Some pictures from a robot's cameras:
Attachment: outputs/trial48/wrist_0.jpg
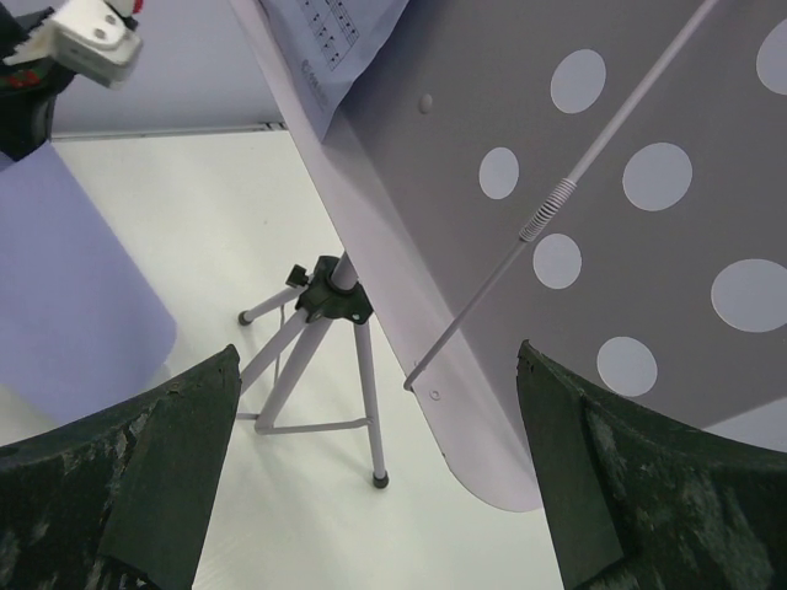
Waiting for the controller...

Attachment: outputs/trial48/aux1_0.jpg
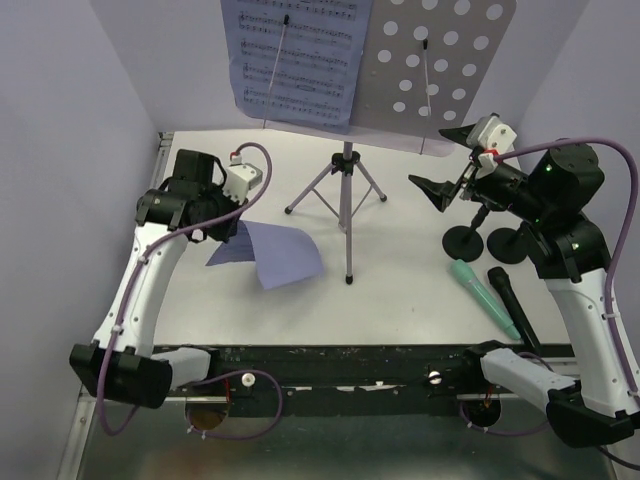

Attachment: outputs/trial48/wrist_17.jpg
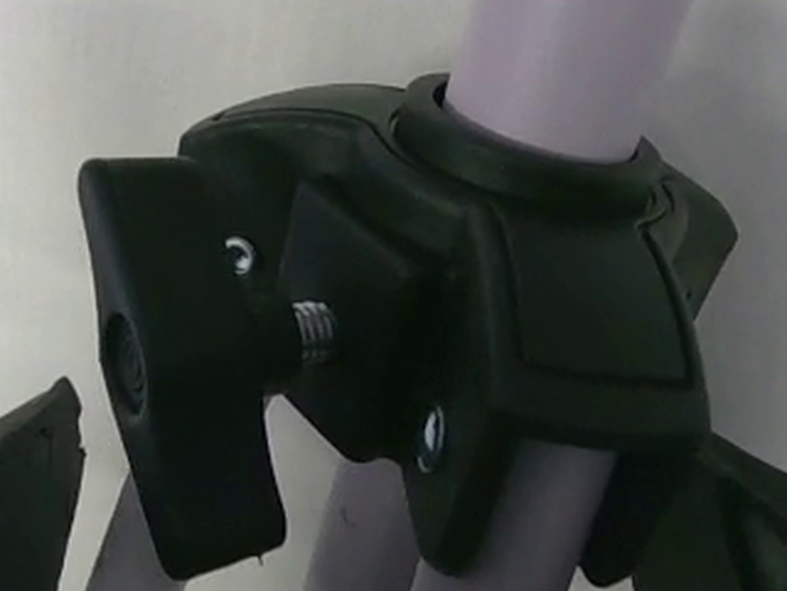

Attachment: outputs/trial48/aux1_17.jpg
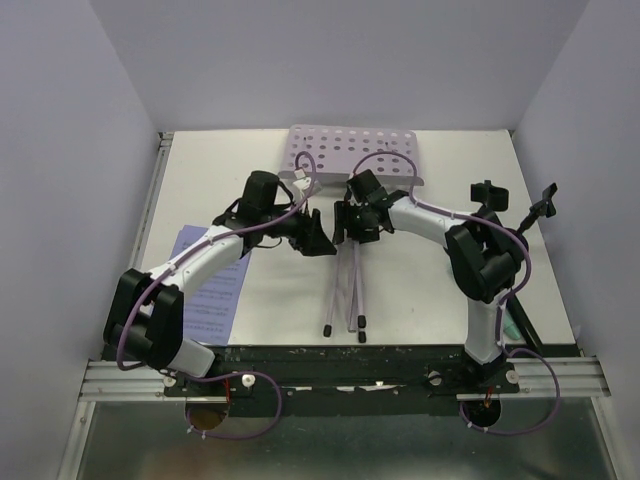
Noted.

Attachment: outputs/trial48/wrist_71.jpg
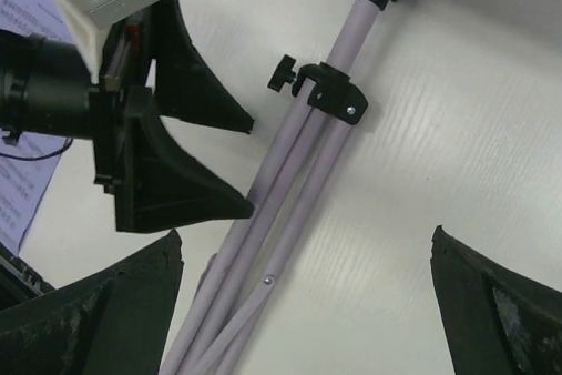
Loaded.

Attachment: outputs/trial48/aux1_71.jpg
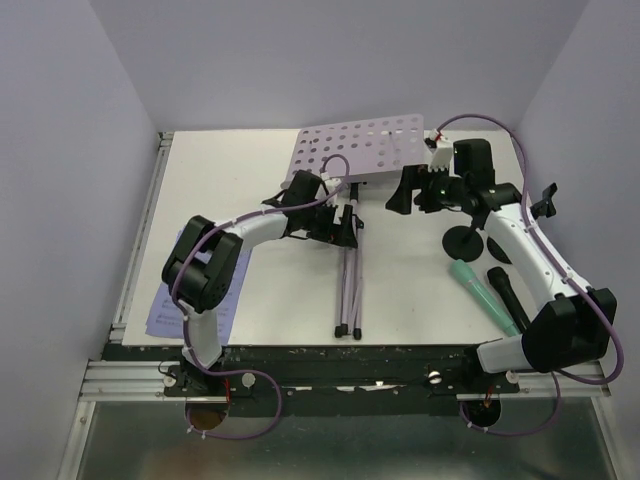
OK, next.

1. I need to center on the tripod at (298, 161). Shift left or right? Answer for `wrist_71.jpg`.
left
